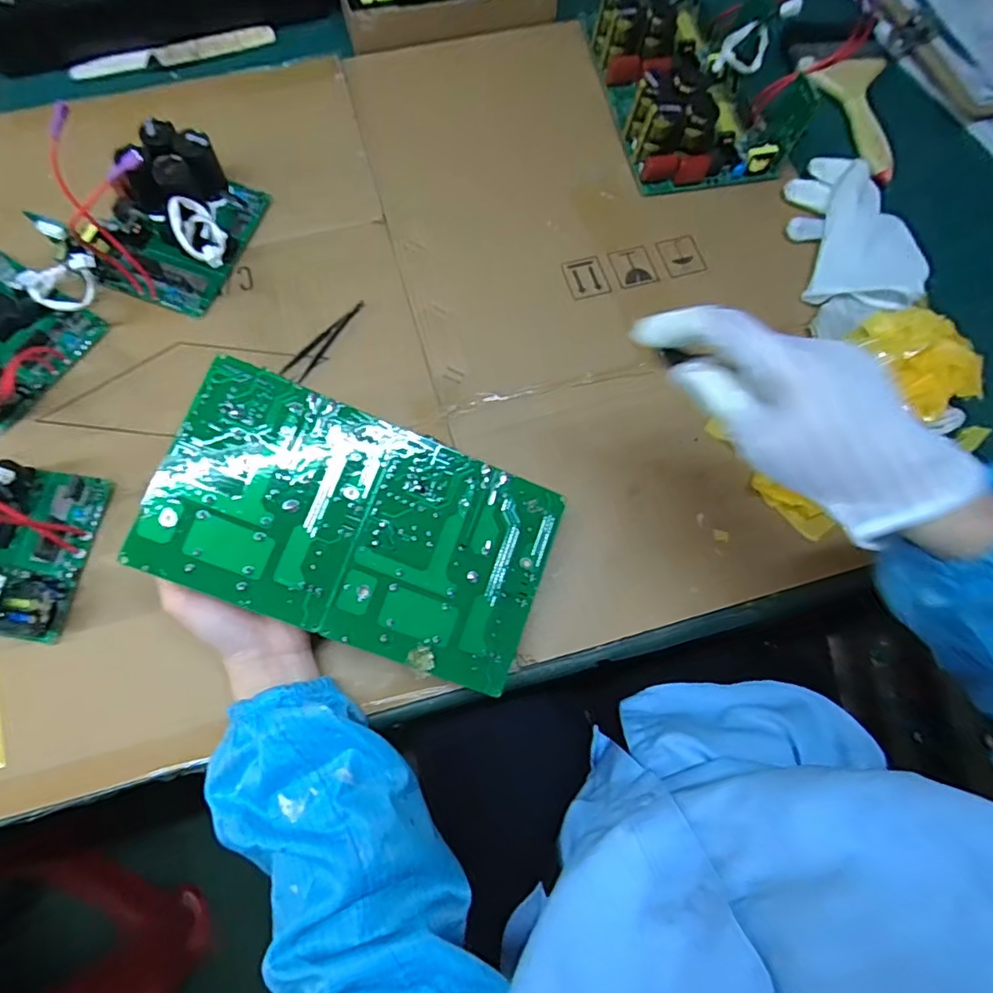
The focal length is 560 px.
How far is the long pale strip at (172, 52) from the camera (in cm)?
57.0
